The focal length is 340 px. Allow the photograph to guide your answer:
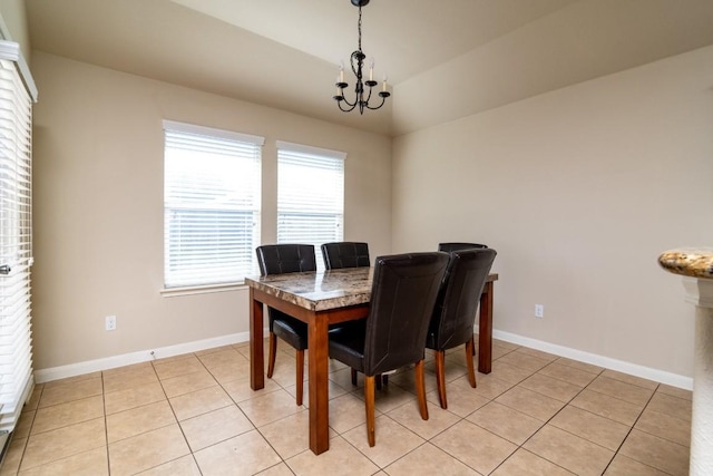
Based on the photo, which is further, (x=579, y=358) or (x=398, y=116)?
(x=398, y=116)

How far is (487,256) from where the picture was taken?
2.21 m

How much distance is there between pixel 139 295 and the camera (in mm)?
2900

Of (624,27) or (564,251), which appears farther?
(564,251)

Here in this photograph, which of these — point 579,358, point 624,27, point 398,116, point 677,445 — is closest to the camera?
point 677,445

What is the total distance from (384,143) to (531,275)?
8.35 feet

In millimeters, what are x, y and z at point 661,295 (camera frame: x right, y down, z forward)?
(2310, 439, 2566)

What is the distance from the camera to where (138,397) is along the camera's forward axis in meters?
2.30

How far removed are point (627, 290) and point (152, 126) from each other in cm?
418

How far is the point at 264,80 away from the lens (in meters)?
3.21

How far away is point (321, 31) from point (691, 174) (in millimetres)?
2979

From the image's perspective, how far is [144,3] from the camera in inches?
92.8

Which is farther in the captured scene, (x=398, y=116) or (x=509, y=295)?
(x=398, y=116)

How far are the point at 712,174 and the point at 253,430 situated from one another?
3.44 metres

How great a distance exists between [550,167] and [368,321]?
2.50 meters

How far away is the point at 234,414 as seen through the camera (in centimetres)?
210

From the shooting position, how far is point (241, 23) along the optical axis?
8.72 ft

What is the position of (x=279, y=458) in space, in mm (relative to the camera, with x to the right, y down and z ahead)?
(-388, 1104, 1694)

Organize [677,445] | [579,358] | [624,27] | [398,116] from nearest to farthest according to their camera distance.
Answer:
[677,445], [624,27], [579,358], [398,116]

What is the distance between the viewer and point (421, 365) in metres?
2.01

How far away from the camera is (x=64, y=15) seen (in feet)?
7.47

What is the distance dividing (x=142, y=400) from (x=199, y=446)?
2.48 feet

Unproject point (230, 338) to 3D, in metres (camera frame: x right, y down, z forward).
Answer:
(-1.26, 1.00, 3.38)
